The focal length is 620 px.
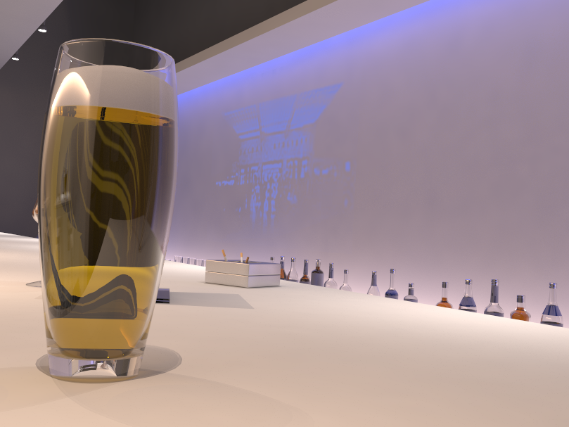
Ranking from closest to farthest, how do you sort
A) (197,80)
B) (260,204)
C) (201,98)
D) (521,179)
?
(521,179) → (260,204) → (197,80) → (201,98)

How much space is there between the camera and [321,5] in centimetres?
335

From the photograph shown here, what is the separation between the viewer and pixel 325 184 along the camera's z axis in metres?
4.03

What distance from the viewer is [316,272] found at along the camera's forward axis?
358 cm

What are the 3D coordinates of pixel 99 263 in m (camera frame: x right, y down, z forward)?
(-0.13, 0.04, 0.44)

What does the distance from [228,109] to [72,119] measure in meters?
4.85

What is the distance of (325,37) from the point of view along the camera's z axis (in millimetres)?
3849

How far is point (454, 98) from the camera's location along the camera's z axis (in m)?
3.18

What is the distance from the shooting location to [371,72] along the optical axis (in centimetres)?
373

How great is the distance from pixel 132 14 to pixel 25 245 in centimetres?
536

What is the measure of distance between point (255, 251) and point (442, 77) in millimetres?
2035

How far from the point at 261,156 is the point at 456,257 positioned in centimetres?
202

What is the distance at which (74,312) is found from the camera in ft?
1.46

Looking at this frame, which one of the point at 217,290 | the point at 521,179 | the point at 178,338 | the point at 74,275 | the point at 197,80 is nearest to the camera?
the point at 74,275

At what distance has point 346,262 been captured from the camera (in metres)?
3.81

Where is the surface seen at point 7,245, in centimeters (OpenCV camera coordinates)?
(-121, 14, 270)

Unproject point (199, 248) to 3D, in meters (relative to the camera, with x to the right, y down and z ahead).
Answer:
(-0.75, 0.31, 5.49)

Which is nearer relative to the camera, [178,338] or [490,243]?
[178,338]

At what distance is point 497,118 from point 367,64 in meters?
1.06

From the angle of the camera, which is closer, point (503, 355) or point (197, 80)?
point (503, 355)

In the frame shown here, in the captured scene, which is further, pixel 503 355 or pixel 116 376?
pixel 503 355

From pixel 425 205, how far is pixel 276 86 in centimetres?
178

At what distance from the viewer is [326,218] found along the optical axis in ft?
13.1
